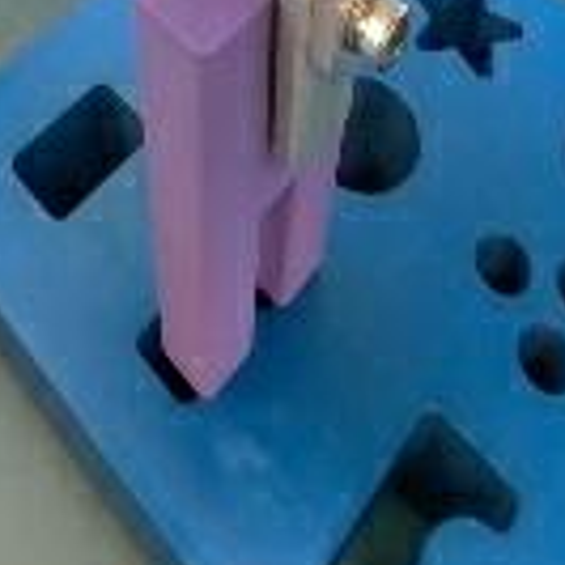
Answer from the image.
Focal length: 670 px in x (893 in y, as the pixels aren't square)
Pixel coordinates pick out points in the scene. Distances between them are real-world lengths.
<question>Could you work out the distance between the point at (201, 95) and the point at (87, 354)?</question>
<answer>Roughly 9.5 centimeters.</answer>
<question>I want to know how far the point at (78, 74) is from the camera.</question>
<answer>Roughly 23.8 centimeters.</answer>
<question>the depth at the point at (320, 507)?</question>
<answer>Roughly 18.3 centimeters.</answer>
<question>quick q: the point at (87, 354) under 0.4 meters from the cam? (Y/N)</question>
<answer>Y.</answer>
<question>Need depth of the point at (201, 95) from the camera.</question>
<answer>Roughly 12.0 centimeters.</answer>
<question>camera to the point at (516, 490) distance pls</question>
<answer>Roughly 19.2 centimeters.</answer>
